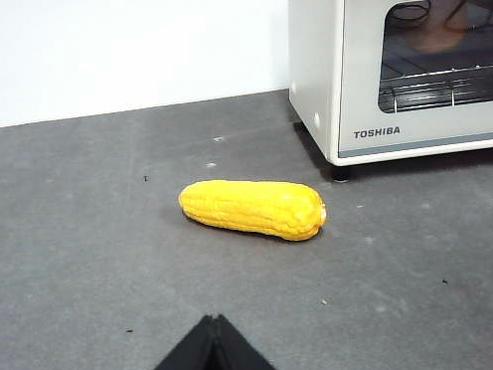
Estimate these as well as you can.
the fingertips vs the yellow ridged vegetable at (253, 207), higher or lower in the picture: lower
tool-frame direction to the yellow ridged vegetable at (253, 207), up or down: down
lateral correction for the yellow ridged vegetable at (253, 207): right
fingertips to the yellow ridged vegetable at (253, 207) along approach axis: 24.8cm
